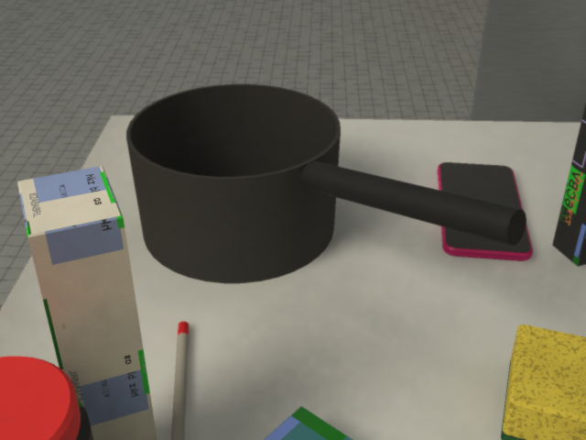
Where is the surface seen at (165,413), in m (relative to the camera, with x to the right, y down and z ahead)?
(-0.080, 0.121, 0.459)

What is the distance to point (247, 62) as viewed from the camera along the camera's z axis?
3450 millimetres

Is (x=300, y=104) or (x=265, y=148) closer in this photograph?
(x=300, y=104)

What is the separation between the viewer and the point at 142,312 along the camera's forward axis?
1.774ft

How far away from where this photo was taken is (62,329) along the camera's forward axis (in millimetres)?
325

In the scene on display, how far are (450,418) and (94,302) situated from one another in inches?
9.59

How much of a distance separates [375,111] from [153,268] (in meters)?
2.500

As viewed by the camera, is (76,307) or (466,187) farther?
(466,187)

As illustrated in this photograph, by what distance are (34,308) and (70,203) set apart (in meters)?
0.259

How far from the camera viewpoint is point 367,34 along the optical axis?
12.399 ft

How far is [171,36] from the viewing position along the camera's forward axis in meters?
3.760

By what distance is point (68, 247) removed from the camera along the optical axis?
30.5 centimetres

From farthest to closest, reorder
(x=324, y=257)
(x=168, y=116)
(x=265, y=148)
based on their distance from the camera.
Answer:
(x=265, y=148), (x=168, y=116), (x=324, y=257)

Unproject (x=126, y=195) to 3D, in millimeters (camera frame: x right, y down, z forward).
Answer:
(-154, -22, 679)

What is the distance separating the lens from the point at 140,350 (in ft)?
1.142

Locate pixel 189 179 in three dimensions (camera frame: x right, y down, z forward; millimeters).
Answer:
(-74, -29, 520)

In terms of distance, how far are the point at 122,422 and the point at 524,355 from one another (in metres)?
0.244

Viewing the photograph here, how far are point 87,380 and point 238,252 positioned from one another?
220 mm

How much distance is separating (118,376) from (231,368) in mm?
149

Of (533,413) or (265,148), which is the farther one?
(265,148)

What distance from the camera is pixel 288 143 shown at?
670 millimetres

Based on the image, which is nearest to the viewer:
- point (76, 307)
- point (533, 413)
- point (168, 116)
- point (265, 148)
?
point (76, 307)

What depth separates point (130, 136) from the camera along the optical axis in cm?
57.2
